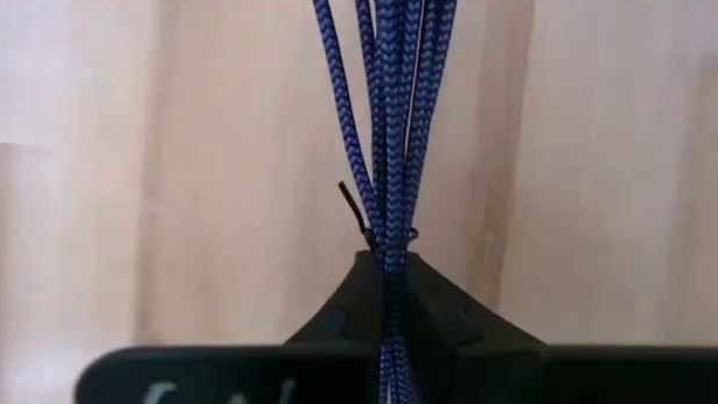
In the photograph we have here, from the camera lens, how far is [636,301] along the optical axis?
117 mm

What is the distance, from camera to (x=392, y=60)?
0.092 metres

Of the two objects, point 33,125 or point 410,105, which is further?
point 33,125

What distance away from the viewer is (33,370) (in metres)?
0.165

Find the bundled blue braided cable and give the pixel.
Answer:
[387,122]

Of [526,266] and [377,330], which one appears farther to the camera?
[526,266]

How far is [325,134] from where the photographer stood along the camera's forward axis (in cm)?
13.7

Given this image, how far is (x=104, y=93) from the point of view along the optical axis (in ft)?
0.513

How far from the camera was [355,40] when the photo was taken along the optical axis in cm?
13.4

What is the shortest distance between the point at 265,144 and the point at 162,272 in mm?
67

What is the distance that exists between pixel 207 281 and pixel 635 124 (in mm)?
158

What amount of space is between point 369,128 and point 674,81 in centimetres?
9.4

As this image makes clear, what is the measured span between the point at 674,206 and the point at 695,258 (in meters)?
0.017

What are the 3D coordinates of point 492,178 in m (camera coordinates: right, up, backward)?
(0.044, 0.008, -0.126)

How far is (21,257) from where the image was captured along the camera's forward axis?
0.166m

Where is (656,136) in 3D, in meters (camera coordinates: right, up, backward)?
(0.091, 0.020, -0.116)

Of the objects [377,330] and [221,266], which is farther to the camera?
[221,266]

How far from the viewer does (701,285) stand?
0.114 m
